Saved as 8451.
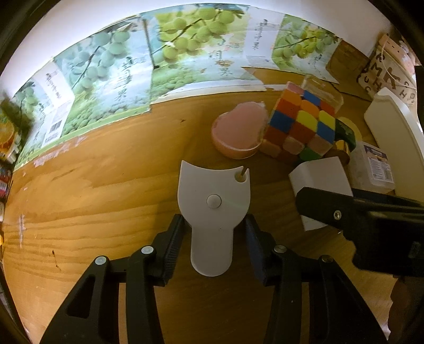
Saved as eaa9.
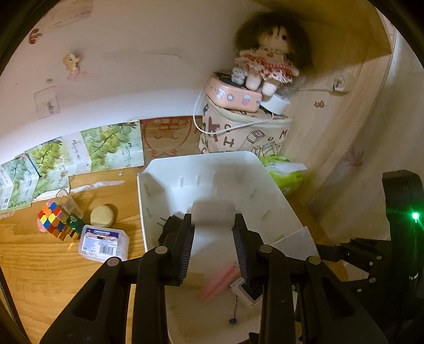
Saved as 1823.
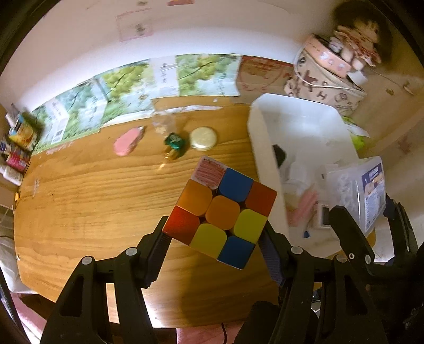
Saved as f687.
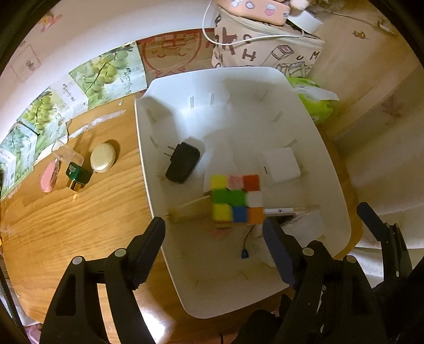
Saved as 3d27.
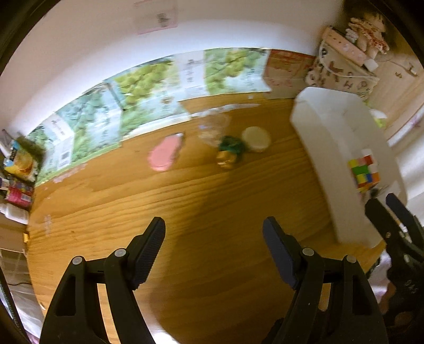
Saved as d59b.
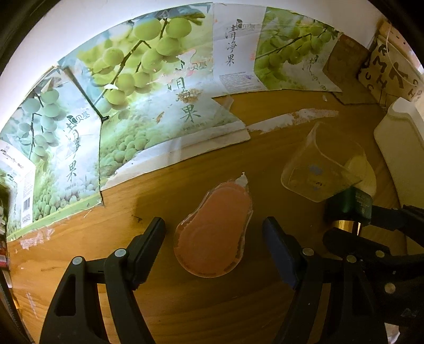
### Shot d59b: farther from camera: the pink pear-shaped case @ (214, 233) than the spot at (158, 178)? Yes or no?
No.

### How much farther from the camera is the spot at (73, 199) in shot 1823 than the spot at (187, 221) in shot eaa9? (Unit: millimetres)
156 millimetres.

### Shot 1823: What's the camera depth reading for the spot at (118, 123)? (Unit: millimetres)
335 millimetres.

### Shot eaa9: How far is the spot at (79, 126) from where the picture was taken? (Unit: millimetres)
274 millimetres.

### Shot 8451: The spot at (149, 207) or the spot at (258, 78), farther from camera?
The spot at (258, 78).

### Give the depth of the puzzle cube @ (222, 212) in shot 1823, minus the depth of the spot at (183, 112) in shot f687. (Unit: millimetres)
-187 millimetres.

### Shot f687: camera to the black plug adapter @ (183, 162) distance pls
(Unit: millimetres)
233 millimetres.

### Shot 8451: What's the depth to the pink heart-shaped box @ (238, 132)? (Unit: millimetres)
142 millimetres.

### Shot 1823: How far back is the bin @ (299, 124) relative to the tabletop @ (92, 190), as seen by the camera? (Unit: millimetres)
89 millimetres.

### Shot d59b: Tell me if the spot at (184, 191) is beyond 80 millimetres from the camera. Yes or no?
Yes.

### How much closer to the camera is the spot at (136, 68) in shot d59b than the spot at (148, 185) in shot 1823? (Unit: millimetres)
162 millimetres.

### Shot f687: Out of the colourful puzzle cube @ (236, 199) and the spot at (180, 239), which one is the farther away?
The spot at (180, 239).

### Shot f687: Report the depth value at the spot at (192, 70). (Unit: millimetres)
315 millimetres.

